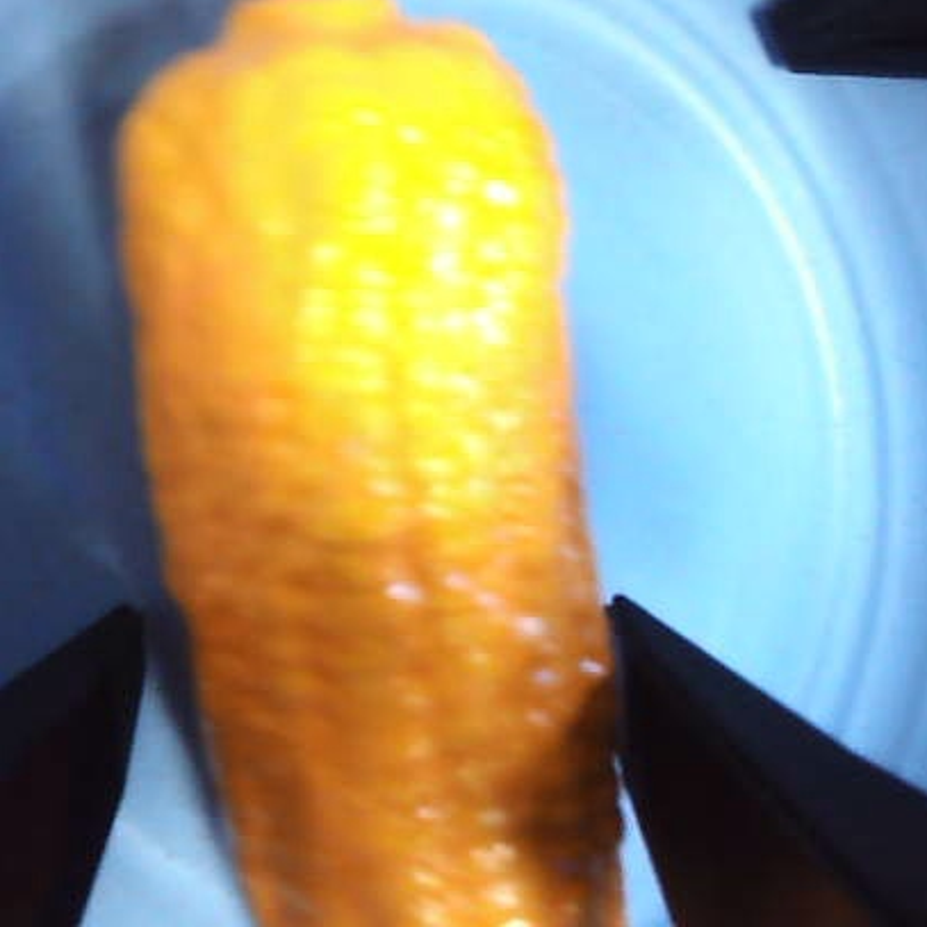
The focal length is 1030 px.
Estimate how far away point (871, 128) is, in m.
0.175
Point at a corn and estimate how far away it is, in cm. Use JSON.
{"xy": [342, 192], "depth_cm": 9.6}
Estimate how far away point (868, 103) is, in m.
0.174
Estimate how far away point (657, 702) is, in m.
0.101
